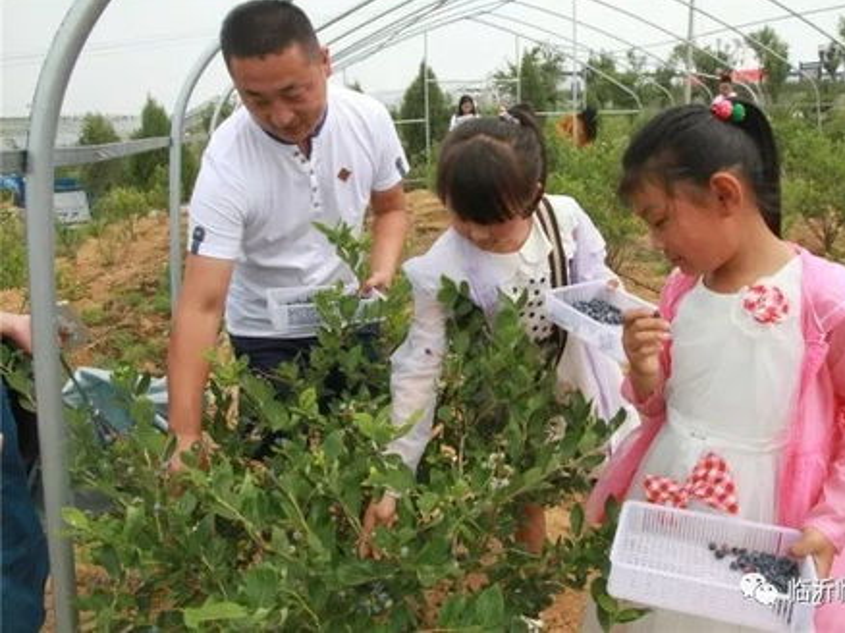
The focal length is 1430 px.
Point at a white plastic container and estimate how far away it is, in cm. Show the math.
Pixel: (303, 307)
Edge pixels: (269, 309), (384, 298)
Span in pixels = √((384 - 269)² + (309 - 298)²) = 116 px
Physical span ≈ 19.7 cm
Depth = focal length × physical span / span in pixels = 1430 × 19.7 / 116 = 242.9 cm
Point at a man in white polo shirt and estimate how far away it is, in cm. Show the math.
Pixel: (276, 199)
Edge pixels: (176, 466), (303, 14)
Span in pixels = √((303 - 176)² + (466 - 14)²) = 470 px
Physical span ≈ 79.0 cm
Depth = focal length × physical span / span in pixels = 1430 × 79.0 / 470 = 240.4 cm
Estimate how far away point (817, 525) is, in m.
1.878
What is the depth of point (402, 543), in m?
1.659
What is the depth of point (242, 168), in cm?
236.5
